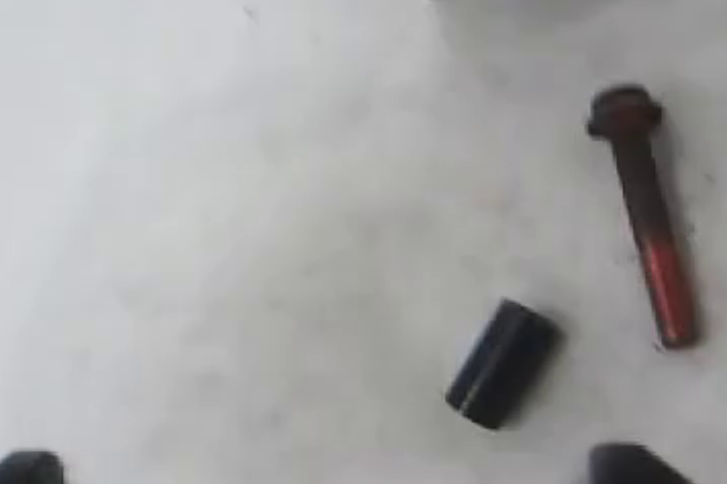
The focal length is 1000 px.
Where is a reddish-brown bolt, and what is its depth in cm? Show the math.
Location: (625, 115)
Edges: (619, 86), (664, 346)
Size in pixels = sqrt((664 - 619)^2 + (346 - 86)^2) = 264 px
Physical size ≈ 7.0 cm
Distance = focal length * physical size / size in pixels = 1000 * 7.0 / 264 = 26.5 cm
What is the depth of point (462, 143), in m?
0.319
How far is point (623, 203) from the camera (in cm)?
27.7
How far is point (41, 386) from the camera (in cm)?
42.8
